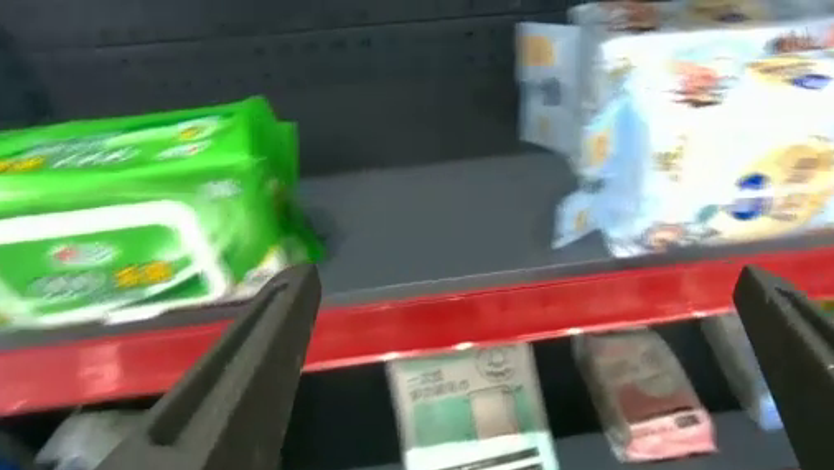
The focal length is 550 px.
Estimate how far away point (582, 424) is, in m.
0.72
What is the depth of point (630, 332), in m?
0.77
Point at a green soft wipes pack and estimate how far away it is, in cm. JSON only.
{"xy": [121, 206], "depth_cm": 26.2}
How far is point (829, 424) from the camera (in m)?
0.09
